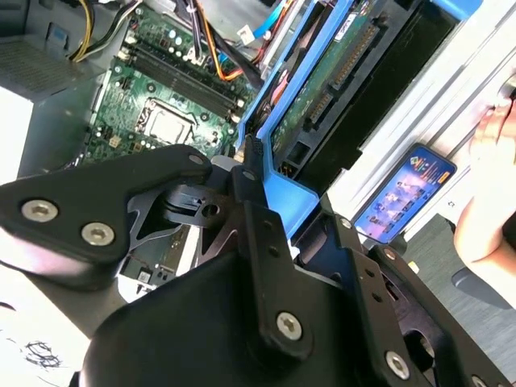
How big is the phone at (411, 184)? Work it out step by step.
Actual size ≈ 16.2 cm
Edge pixels: (364, 235), (438, 155)
Apparent size = √((438 − 364)² + (235 − 155)²) = 109 px
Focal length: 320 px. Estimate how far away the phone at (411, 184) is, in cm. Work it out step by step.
Depth = focal length × actual size / apparent size = 320 × 16.2 / 109 = 47.6 cm
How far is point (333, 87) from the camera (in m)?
0.120
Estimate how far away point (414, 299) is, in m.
0.100
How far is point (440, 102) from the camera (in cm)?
42.8
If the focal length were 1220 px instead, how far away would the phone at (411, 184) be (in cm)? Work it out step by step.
Depth = focal length × actual size / apparent size = 1220 × 16.2 / 109 = 181.3 cm
